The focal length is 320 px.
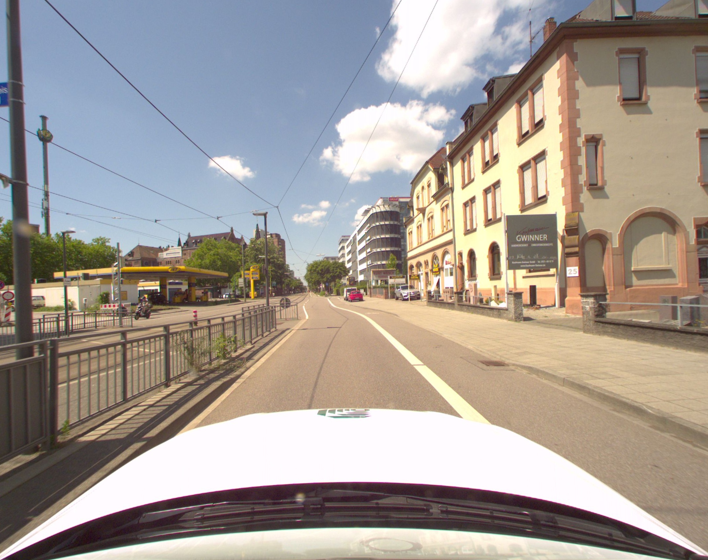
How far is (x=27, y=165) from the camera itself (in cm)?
274

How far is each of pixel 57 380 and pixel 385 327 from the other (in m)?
10.7

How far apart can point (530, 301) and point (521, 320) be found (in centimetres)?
263

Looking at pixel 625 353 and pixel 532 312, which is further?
pixel 532 312

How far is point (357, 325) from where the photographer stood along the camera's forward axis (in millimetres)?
13867

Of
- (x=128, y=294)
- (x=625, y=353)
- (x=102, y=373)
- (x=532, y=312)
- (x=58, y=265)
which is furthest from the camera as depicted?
(x=58, y=265)

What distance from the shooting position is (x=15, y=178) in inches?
104

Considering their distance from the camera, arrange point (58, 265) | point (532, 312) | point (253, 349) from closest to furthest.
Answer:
point (253, 349) < point (532, 312) < point (58, 265)

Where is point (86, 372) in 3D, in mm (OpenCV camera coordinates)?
(-2774, 945, 3178)

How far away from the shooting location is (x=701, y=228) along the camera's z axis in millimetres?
14109

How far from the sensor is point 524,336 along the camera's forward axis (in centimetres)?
885

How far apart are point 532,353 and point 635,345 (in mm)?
2027

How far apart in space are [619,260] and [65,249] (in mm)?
94447

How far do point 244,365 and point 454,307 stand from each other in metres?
14.2

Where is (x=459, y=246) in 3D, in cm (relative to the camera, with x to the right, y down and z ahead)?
(791, -249, 2477)

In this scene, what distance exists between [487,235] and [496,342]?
1359cm

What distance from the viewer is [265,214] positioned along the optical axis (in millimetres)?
12230

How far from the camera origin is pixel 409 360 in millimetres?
6649

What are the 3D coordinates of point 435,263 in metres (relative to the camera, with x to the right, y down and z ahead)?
(7.71, -1.49, 30.96)

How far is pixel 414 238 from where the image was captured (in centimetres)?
3779

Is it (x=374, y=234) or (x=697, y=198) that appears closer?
(x=697, y=198)

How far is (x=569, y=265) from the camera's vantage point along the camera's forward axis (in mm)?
13032

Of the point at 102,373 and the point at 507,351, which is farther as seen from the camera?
the point at 507,351
